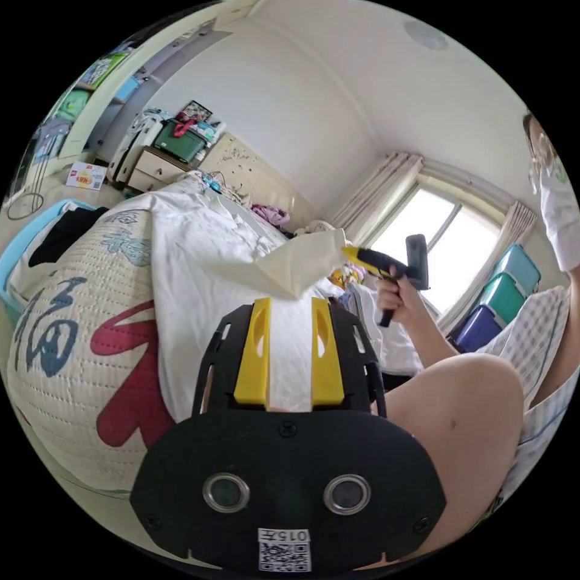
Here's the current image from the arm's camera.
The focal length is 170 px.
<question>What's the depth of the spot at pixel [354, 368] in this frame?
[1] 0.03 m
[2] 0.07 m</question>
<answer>[2]</answer>
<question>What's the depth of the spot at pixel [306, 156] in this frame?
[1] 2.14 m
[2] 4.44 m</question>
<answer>[1]</answer>
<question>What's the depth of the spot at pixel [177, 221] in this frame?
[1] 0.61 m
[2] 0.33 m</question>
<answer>[2]</answer>
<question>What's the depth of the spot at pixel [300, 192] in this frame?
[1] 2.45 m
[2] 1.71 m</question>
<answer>[1]</answer>
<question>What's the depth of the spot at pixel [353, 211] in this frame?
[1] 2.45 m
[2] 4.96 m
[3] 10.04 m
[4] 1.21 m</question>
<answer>[1]</answer>
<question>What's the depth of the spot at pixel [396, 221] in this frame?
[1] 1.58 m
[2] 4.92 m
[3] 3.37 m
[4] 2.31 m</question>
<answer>[4]</answer>
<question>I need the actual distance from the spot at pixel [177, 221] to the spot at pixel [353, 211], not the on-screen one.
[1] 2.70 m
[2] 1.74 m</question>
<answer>[1]</answer>
